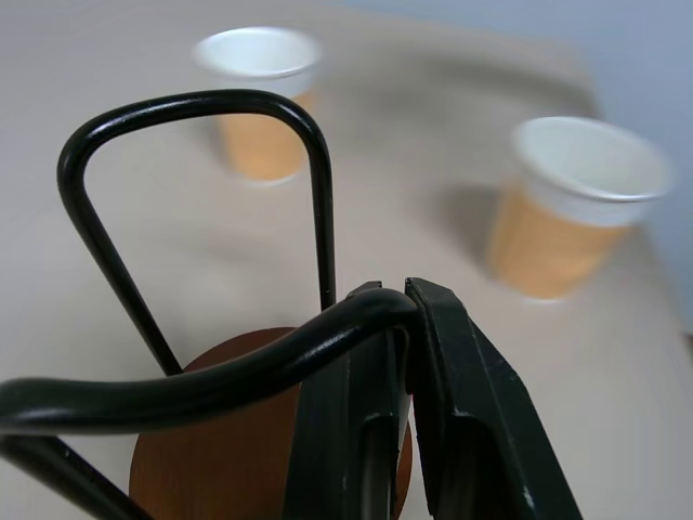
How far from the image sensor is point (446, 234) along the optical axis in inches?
11.16

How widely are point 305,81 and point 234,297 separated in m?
0.143

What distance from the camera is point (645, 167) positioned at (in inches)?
8.39

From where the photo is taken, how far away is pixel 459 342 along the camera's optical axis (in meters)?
0.069

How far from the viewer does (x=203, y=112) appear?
9.6 centimetres

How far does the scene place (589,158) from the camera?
231 mm

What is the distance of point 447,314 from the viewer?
0.076 metres

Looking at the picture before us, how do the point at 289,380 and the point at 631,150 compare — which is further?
the point at 631,150

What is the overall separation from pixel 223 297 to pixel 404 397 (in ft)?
0.580

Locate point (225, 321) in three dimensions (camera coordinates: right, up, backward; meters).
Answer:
(-0.064, -0.031, -0.223)

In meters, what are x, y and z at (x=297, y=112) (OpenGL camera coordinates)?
(-0.013, 0.038, -0.109)

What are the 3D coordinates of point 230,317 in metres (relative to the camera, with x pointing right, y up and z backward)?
(-0.062, -0.029, -0.225)

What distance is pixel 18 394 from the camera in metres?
0.063

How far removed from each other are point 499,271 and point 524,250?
2.8 cm

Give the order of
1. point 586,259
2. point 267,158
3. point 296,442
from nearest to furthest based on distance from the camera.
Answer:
point 296,442 → point 586,259 → point 267,158

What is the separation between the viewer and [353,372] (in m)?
0.064

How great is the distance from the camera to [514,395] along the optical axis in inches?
2.50

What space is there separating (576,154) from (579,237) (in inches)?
2.21

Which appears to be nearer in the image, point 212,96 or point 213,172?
point 212,96

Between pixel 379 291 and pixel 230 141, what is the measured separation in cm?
24.8

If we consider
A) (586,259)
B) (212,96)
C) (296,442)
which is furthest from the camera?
(586,259)

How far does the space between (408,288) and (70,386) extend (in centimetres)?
6.2

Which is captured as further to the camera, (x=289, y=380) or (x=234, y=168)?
(x=234, y=168)
